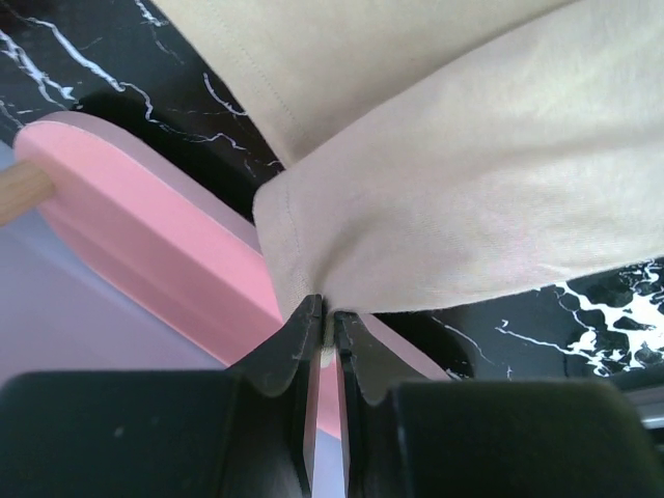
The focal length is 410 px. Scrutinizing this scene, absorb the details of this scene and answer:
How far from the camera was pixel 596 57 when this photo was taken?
0.14 metres

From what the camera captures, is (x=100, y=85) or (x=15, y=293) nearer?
(x=100, y=85)

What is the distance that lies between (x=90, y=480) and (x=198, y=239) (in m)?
0.24

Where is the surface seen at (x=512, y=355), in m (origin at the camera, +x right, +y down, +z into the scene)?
(0.115, 0.066, 0.258)

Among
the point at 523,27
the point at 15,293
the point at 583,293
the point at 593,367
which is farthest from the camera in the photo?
the point at 15,293

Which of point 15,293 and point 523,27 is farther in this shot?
point 15,293

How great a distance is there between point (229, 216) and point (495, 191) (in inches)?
6.06

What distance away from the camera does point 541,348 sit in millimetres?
244

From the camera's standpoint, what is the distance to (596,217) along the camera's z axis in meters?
0.16

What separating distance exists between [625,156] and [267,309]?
22.0cm

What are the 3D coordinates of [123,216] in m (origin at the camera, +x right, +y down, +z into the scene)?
(-0.146, -0.025, 0.280)

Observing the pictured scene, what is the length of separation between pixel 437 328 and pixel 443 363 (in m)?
0.04

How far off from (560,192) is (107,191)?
264mm

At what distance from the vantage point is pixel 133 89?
238mm

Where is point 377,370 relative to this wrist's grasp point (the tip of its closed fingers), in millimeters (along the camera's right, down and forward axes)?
(10, 4, -70)

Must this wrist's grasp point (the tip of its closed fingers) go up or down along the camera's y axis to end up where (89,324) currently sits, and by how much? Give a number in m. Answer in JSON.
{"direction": "down", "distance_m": 0.043}

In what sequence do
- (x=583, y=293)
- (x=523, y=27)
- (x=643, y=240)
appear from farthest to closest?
(x=583, y=293), (x=643, y=240), (x=523, y=27)

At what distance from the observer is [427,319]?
26.9cm

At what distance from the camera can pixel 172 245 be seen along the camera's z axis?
0.912ft

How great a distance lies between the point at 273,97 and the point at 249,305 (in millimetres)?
149

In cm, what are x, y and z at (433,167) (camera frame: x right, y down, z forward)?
(4.1, -3.5, 16.5)

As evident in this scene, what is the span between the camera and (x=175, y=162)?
0.27 metres

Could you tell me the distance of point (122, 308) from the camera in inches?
14.56

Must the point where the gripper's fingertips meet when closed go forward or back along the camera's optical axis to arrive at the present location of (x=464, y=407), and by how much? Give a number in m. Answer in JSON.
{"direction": "back", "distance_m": 0.113}

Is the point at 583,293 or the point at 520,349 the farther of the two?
the point at 520,349

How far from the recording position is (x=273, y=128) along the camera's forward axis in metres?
0.21

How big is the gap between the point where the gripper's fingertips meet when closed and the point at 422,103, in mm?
90
